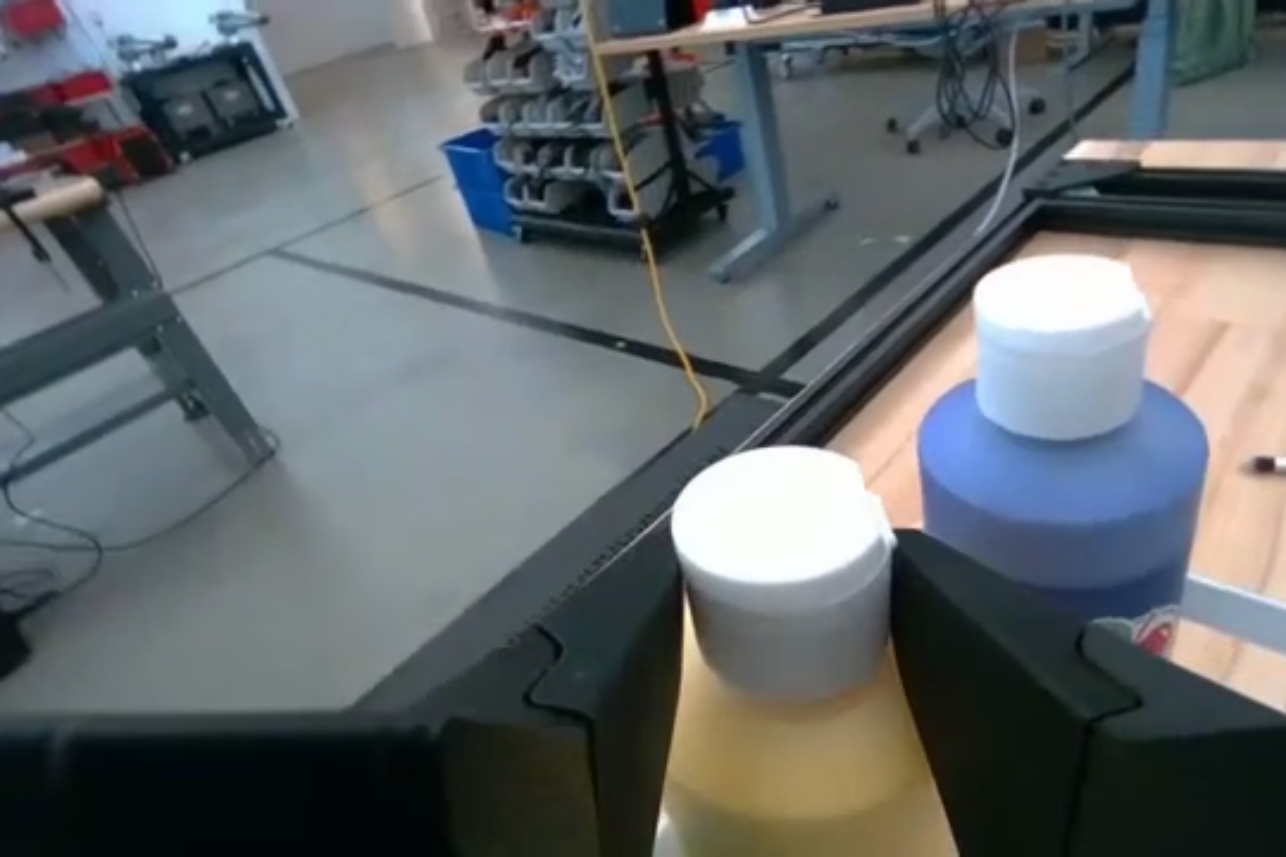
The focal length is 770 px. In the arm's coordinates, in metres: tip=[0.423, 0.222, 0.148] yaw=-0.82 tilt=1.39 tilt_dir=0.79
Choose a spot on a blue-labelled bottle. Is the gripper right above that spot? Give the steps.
Blue-labelled bottle: at (1063, 448)
Going straight down, the gripper lands at: (789, 569)
Offset right in the picture ≈ 0.047 m
Offset up in the picture ≈ 0.026 m
Picture right, in the arm's axes = (cos(yaw), sin(yaw)) = (cos(-0.82), sin(-0.82)) = (0.682, -0.731)
Picture up, in the arm's axes = (-sin(yaw), cos(yaw)) = (0.731, 0.682)
Move = offset right * picture right + offset up * picture up = 0.047 * (0.682, -0.731) + 0.026 * (0.731, 0.682) = (0.051, -0.017) m
Goal = tip + move = (0.423, 0.222) + (0.051, -0.017) = (0.474, 0.205) m
Distance to move = sqrt(0.051^2 + (-0.017)^2) = 0.054 m
Lined up (within 0.02 m)? 0.054 >= 0.02, so no
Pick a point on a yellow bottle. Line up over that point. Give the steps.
Yellow bottle: at (798, 782)
Going straight down, the gripper lands at: (789, 569)
Offset right in the picture ≈ -0.003 m
Offset up in the picture ≈ -0.023 m
Picture right, in the arm's axes = (cos(yaw), sin(yaw)) = (cos(-0.82), sin(-0.82)) = (0.682, -0.731)
Picture up, in the arm's axes = (-sin(yaw), cos(yaw)) = (0.731, 0.682)
Move = offset right * picture right + offset up * picture up = -0.003 * (0.682, -0.731) + (-0.023) * (0.731, 0.682) = (-0.019, -0.013) m
Goal = tip + move = (0.423, 0.222) + (-0.019, -0.013) = (0.404, 0.209) m
Distance to move = sqrt((-0.019)^2 + (-0.013)^2) = 0.023 m
Already lined up (within 0.02 m)? 0.023 >= 0.02, so no
